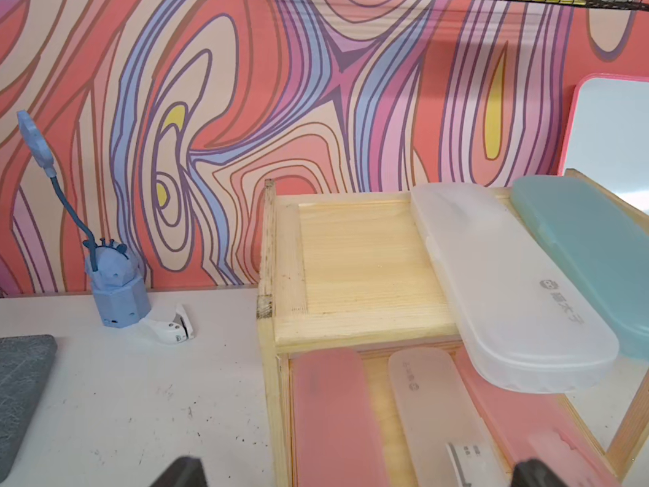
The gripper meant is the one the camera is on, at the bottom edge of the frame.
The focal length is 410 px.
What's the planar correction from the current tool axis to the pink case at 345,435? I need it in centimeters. It's 1.6 cm to the left and 22.7 cm down in the gripper's frame.
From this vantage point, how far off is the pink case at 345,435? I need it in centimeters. It's 38.0 cm away.
